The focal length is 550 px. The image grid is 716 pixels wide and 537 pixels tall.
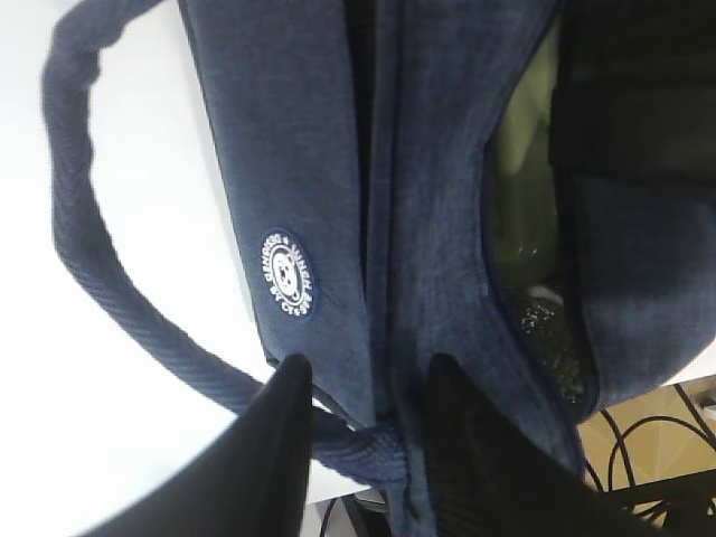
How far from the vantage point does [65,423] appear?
0.296 m

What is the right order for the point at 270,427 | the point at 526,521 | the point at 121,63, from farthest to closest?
the point at 121,63
the point at 270,427
the point at 526,521

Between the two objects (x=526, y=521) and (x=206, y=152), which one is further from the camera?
(x=206, y=152)

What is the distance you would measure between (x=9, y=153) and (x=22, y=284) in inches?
2.52

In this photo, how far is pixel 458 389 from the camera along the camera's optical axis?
0.324ft

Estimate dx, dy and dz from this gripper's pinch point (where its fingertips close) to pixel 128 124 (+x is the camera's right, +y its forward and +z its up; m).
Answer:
(-0.116, 0.153, 0.097)

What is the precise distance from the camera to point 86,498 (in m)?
0.309

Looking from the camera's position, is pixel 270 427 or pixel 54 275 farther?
pixel 54 275

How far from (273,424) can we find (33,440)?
0.882 ft

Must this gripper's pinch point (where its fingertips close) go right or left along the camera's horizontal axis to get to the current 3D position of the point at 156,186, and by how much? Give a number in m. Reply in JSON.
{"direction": "left", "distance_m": 0.106}

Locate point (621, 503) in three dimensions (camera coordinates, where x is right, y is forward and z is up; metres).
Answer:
(0.285, 0.602, -0.275)

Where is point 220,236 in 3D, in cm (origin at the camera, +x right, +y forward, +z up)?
(-7.4, 29.8, 0.7)

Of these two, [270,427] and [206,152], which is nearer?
[270,427]

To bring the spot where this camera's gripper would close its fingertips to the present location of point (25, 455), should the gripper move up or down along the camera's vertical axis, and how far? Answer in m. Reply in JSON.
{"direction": "down", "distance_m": 0.073}

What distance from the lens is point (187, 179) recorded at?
0.939ft

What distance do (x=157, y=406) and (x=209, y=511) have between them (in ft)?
0.874

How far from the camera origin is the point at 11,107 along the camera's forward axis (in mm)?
257

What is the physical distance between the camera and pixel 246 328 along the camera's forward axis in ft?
1.028

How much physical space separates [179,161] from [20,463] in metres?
0.181

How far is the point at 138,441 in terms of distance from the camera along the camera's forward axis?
31.0 centimetres

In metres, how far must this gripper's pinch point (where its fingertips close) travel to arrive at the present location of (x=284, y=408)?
0.032

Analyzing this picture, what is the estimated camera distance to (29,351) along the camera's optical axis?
11.13 inches

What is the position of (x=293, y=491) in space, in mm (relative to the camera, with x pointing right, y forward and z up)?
(-11, 95, -41)

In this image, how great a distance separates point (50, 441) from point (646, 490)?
0.576m

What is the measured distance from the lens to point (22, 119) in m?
0.259

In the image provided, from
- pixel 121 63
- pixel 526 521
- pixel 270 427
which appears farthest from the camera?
pixel 121 63

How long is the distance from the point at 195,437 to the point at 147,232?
123 millimetres
